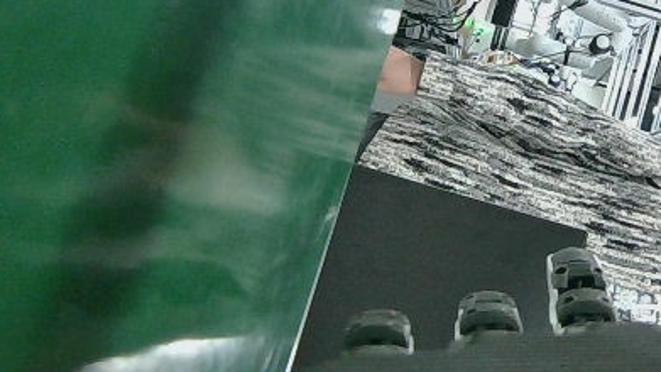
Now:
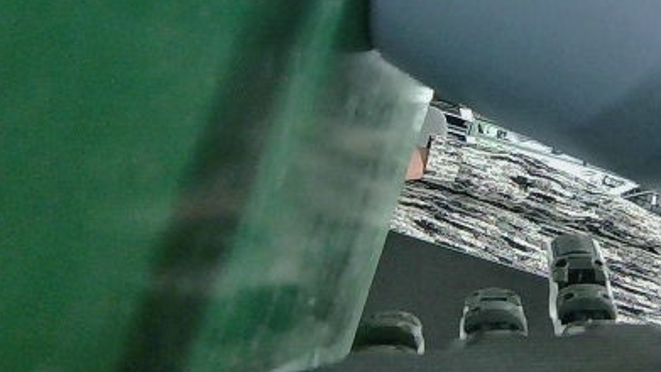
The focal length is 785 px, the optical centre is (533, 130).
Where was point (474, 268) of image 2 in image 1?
[463, 207]
